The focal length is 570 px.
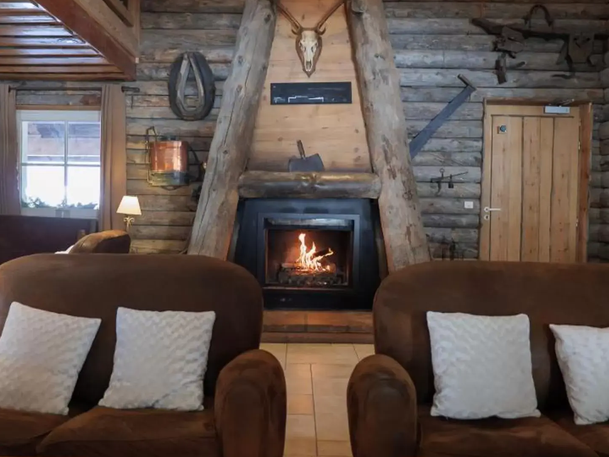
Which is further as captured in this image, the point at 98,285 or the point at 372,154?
the point at 372,154

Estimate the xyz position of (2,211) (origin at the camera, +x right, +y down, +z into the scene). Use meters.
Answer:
(-3.27, -0.18, 6.07)

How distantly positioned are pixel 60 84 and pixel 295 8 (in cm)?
272

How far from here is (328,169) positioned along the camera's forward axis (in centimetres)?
521

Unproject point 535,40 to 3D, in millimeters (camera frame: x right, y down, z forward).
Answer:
(2296, -1876, 5760)

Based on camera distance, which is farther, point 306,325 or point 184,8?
point 184,8

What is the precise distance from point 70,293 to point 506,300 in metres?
1.70

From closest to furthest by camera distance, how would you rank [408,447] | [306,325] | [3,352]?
1. [408,447]
2. [3,352]
3. [306,325]

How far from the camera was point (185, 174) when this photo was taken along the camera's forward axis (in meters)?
5.53

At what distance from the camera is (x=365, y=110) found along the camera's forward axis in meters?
5.02

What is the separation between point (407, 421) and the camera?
1.72 m

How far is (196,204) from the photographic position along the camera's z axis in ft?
18.9

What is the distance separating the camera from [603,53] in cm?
578

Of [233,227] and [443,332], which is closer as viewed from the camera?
[443,332]

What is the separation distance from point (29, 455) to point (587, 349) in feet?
6.19

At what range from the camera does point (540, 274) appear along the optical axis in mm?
2290

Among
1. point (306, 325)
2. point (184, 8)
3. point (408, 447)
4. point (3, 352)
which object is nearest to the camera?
point (408, 447)

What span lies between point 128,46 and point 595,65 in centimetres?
459

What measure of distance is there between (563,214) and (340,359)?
316 centimetres

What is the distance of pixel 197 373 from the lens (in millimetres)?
2014

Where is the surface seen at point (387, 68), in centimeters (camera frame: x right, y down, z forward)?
(72, -140, 499)

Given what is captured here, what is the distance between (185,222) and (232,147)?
4.08 feet

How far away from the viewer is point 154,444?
5.62 feet
